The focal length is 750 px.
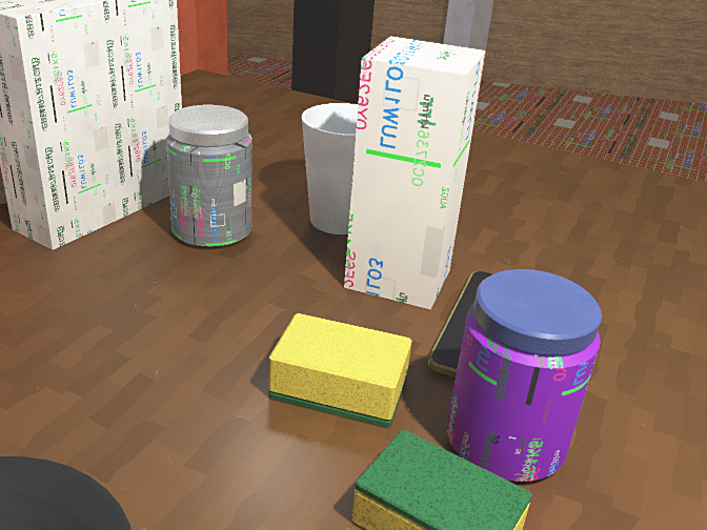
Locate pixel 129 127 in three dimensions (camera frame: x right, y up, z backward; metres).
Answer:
(-0.215, 0.132, -0.718)

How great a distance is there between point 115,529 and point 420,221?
32.8 cm

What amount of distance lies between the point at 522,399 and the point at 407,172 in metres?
0.220

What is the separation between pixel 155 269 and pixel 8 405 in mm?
195

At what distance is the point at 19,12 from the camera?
1.951ft

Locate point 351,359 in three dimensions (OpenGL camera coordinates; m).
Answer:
(-0.001, -0.065, -0.522)

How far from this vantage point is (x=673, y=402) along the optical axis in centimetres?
56.8

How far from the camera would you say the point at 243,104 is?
105.8 cm

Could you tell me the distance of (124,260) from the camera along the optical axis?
0.683 m

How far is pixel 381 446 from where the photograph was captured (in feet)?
1.658

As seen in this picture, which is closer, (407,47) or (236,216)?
(407,47)

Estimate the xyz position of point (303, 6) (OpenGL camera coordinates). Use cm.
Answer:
(-11.0, 56.9, -165.6)

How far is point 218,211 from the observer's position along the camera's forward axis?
0.686 metres

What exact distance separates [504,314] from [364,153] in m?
0.213

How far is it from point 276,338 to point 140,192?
259 millimetres

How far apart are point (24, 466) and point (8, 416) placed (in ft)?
0.238

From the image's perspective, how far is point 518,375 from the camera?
439 mm

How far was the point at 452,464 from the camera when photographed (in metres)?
0.450

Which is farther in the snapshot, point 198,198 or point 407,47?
point 198,198

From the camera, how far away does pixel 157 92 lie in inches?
28.84
